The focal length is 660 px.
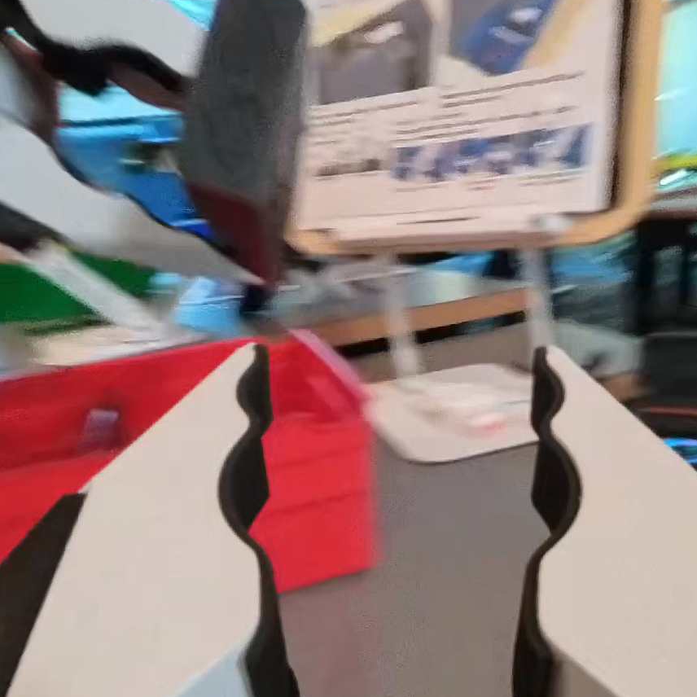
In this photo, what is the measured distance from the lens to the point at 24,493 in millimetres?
294

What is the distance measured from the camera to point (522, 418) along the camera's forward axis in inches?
21.39

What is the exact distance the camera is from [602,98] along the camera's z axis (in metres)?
0.473

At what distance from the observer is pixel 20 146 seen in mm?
228

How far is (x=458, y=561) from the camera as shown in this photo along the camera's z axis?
35.6cm

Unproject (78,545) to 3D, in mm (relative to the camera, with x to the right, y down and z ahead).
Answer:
(-34, 26, 85)

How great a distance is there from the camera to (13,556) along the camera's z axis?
8.5cm

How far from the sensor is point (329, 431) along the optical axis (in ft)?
1.068

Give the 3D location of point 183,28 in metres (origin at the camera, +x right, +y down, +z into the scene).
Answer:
(-0.054, -0.106, 0.241)

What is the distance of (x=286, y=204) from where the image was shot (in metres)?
0.200

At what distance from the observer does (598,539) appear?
8.0cm
